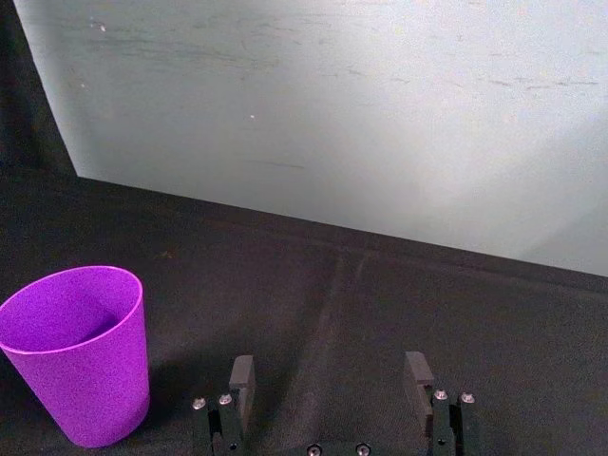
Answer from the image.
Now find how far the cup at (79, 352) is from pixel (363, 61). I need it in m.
0.587 m
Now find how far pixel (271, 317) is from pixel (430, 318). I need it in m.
0.132 m
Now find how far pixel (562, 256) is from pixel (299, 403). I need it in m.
0.621 m
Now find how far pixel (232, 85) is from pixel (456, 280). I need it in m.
0.546 m
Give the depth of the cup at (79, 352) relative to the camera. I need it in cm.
16.3 cm
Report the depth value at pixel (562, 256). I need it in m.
0.653 m
